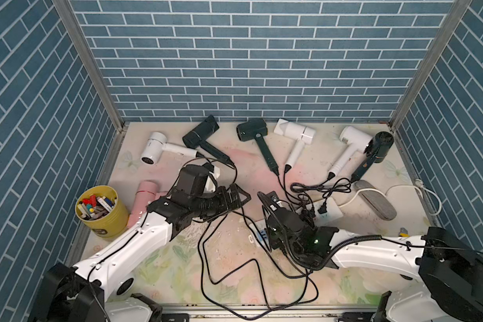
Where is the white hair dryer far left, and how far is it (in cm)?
(155, 145), 109.3 cm
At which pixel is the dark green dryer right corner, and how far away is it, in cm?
(376, 149), 106.8 cm
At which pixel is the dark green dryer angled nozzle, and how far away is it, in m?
(197, 137), 1.114 m
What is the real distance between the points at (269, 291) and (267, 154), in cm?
47.7
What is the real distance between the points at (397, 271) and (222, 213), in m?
0.398
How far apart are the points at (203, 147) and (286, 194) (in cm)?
36.3
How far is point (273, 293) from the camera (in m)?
0.812
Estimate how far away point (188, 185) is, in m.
0.636
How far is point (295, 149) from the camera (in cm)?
110.5
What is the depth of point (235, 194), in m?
0.731
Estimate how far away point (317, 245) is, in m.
0.620
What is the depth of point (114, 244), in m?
0.495
